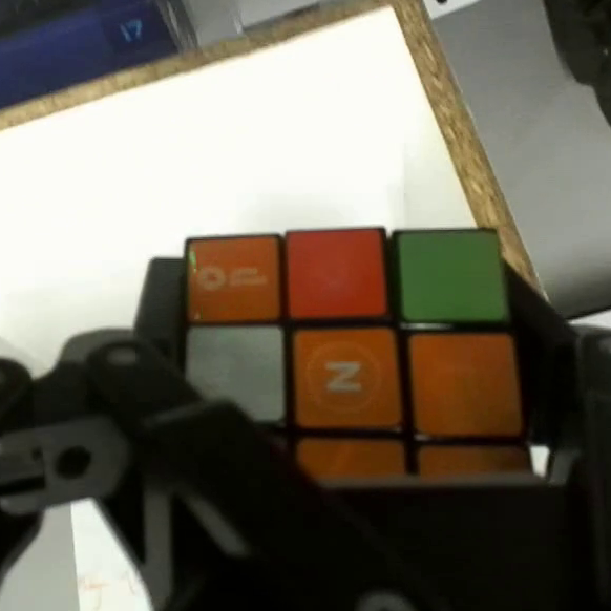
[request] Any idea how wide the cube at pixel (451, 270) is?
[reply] 0.8 inches
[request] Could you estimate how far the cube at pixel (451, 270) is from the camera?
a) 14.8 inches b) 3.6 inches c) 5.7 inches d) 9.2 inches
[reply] c
